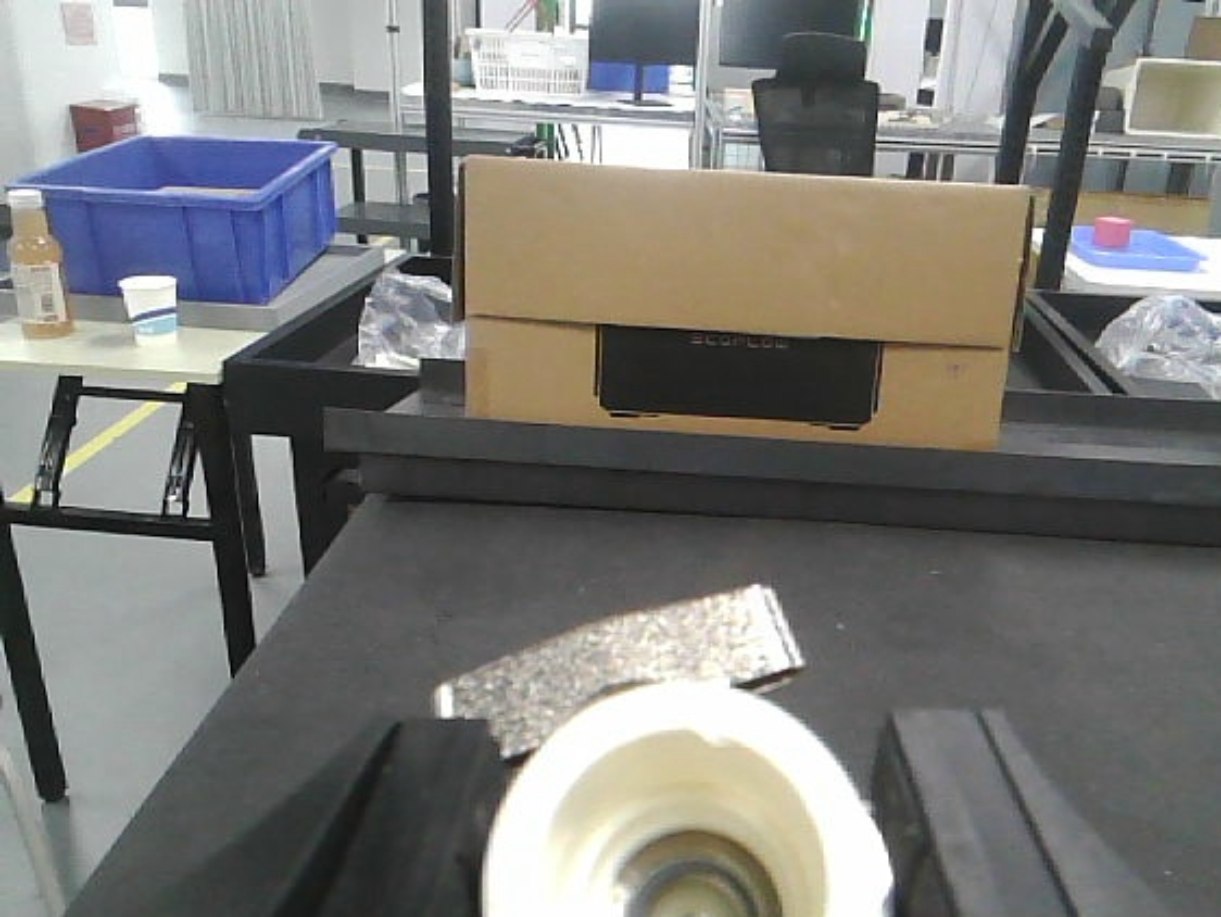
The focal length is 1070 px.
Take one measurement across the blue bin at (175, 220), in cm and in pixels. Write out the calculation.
Actual span ≈ 42.0 cm
Edge pixels: (51, 220), (337, 220)
Apparent span = 337 - 51 = 286 px
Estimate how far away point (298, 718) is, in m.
0.671
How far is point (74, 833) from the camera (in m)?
1.590
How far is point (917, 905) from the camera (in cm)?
8.6
